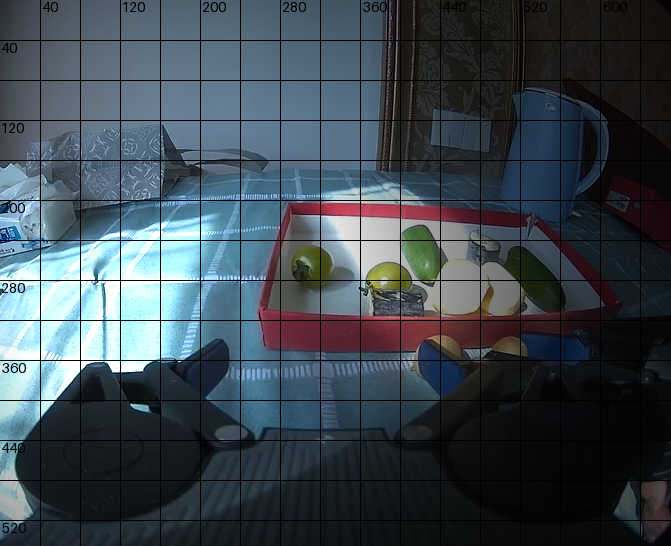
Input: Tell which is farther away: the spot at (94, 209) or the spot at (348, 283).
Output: the spot at (94, 209)
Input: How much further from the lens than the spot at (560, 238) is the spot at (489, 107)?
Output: 13.9 in
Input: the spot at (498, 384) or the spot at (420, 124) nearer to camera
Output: the spot at (498, 384)
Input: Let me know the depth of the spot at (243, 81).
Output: 23.3 in
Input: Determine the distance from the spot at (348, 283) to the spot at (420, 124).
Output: 21.8 in
